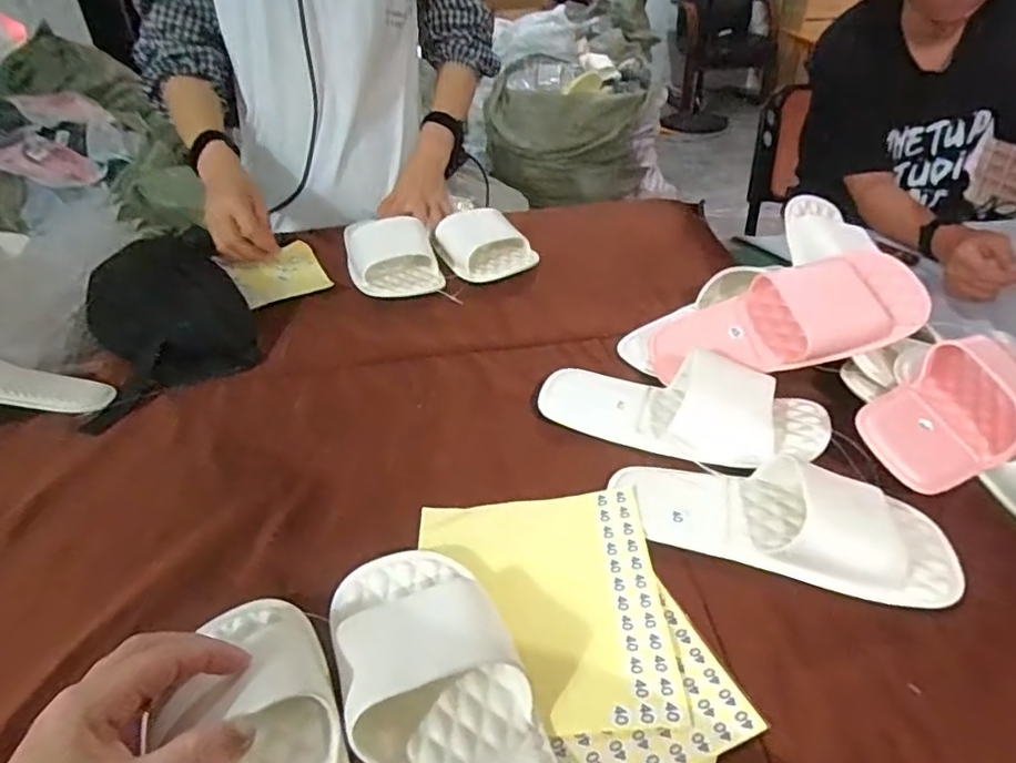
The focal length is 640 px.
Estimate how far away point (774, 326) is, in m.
0.539
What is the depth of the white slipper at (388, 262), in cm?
78.8
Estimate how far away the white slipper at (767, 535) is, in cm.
43.9
